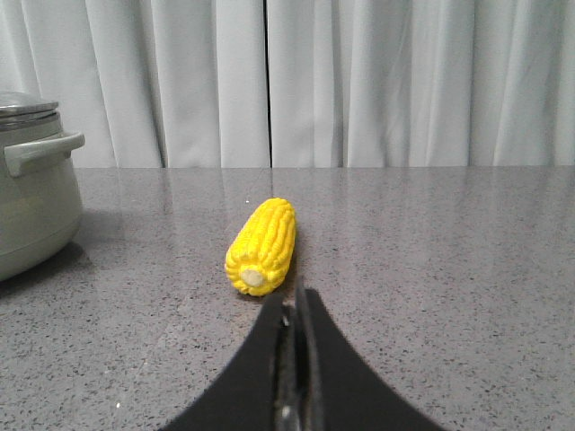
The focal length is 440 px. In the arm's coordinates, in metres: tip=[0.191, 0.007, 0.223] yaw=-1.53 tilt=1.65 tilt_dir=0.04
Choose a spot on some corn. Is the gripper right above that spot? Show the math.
Corn: at (263, 245)
Going straight down, the gripper lands: below the picture
Offset right in the picture ≈ -0.027 m
Offset up in the picture ≈ 0.225 m
Picture right, in the arm's axes = (cos(yaw), sin(yaw)) = (cos(-1.53), sin(-1.53)) = (0.041, -0.999)
Picture up, in the arm's axes = (-sin(yaw), cos(yaw)) = (0.999, 0.041)
Move = offset right × picture right + offset up × picture up = -0.027 × (0.041, -0.999) + 0.225 × (0.999, 0.041) = (0.224, 0.036) m
New position = tip + move = (0.191, 0.007) + (0.224, 0.036) = (0.415, 0.043) m
Length of the move = √(0.224² + 0.036²) = 0.227 m
Lined up (within 0.02 m)? 0.227 ≥ 0.02, so no
